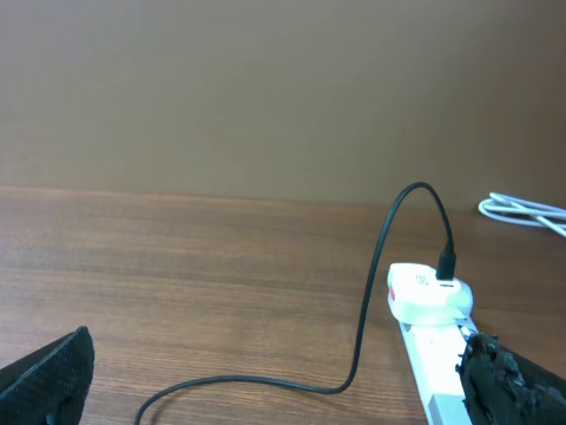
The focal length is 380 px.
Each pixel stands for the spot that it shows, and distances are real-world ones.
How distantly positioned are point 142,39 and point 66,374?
565mm

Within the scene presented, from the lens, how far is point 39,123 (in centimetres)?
60.5

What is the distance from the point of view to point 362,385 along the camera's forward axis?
314 mm

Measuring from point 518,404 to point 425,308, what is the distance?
0.913 feet

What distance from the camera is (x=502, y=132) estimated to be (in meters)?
0.590

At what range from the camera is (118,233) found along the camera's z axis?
0.522 meters

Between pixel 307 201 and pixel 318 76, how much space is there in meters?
0.201

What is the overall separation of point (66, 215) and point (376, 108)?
49.2cm

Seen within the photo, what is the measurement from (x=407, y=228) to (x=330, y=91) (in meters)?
0.234

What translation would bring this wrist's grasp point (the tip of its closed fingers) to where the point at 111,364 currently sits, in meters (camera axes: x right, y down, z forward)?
(-0.143, 0.093, 0.225)

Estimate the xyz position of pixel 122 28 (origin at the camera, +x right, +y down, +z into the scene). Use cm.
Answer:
(-23.0, -26.2, 53.9)

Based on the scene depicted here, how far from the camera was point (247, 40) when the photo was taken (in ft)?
1.777

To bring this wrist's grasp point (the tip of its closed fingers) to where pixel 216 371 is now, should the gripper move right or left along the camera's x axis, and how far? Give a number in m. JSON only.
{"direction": "left", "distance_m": 0.054}

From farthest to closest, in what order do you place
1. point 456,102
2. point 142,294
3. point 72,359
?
point 456,102 > point 142,294 > point 72,359

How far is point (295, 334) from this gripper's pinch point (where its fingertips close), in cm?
28.1

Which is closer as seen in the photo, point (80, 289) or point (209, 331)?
point (209, 331)

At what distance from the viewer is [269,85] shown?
568 mm

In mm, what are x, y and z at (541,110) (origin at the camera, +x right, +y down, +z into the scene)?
(387, -153, 572)

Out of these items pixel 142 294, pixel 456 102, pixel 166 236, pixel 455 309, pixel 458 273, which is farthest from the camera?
pixel 456 102

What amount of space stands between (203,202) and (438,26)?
16.94 inches

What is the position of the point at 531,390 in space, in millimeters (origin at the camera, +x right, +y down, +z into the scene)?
(46, 33, 71)

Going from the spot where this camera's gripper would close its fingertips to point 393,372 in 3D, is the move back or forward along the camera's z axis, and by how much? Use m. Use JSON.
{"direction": "forward", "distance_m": 0.234}

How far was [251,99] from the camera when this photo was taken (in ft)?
1.898

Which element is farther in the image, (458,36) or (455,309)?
(458,36)

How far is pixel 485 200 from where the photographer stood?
0.639 m

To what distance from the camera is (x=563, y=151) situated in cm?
59.9

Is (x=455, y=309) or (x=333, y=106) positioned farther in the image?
(x=333, y=106)
